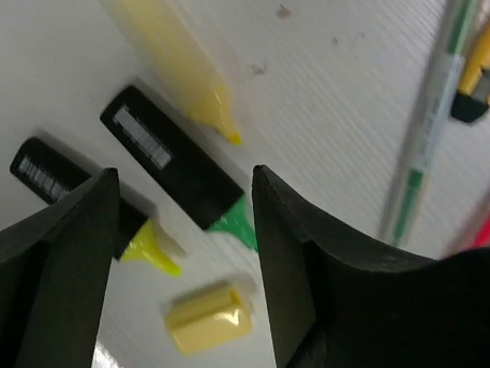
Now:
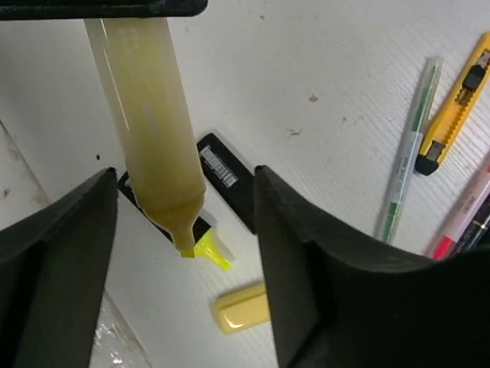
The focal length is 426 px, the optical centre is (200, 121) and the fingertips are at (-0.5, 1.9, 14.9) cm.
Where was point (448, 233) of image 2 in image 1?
out of view
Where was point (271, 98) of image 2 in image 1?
[218, 18]
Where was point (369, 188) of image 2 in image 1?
[377, 146]
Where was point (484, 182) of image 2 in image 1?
out of view
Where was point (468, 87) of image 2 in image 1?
out of view
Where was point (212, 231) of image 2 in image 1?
[152, 222]
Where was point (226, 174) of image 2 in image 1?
[156, 148]
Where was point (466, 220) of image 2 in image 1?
out of view
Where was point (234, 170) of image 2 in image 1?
[165, 140]
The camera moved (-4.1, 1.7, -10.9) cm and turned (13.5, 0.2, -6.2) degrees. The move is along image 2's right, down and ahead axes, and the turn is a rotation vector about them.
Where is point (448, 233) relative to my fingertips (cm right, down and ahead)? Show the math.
Same point in image 1: out of view, so can't triangulate
Depth by eye ~ 26.4 cm
Right of the camera ~ 15.6 cm
Down from the camera ~ 7.1 cm
From the fingertips = (right, down, depth) - fingertips = (15.6, 7.1, 26.4) - (-0.5, 1.9, 14.9) = (16.1, 5.2, 11.5) cm
Is that point where the fingertips would close? no
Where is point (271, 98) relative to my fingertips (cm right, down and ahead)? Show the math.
Same point in image 1: (218, 18)
Lens distortion: small
With the camera's turn undone = (218, 18) rotated by (-13.5, -0.2, 6.2) degrees = (221, 123)
Parallax in x = 221 - 271 = -50 px
Pixels from centre = 221 - 200 = 21 px
Depth = (focal length * move right - pixels from centre * move ahead) / parallax = (426 * (-4.1) - 21 * (-10.9)) / (-50) = (-1746.6 - (-228.9)) / (-50) = -1517.7 / (-50) = 30.4 cm
Right of the camera = (x - centre x) * depth / focal length = (271 - 200) * 30.4 / 426 = 5.1 cm
Down from the camera = (y - centre y) * depth / focal length = (98 - 121) * 30.4 / 426 = -1.6 cm
From the fingertips = (right, down, depth) - fingertips = (5.1, -1.6, 30.4) - (-0.5, 1.9, 14.9) = (5.6, -3.5, 15.5) cm
Is that point where the fingertips would close? no
